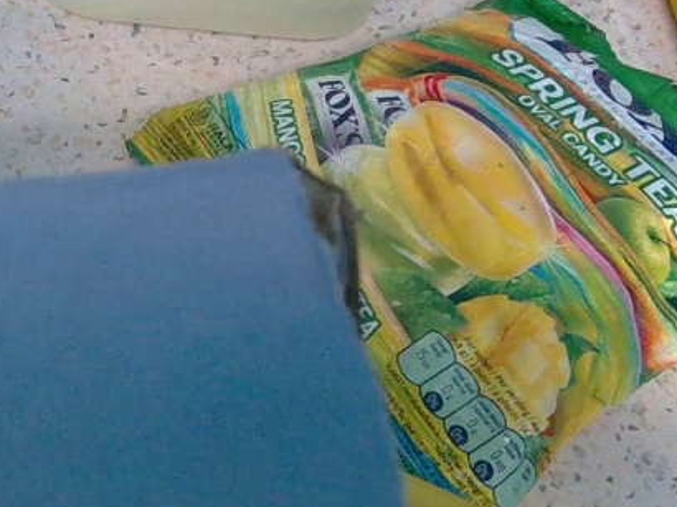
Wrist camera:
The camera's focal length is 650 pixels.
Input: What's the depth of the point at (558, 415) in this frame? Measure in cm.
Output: About 14.5 cm.
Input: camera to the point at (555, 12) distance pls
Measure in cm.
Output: About 23.6 cm.
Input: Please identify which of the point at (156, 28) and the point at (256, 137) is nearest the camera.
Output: The point at (256, 137).
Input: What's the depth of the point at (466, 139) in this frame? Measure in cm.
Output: About 16.9 cm.
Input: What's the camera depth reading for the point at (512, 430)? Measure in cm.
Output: About 14.2 cm.
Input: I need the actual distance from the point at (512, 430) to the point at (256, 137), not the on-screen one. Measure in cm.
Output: About 9.3 cm.
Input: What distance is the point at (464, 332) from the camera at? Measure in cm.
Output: About 14.9 cm.
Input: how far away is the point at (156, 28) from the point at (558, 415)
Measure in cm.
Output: About 16.5 cm.
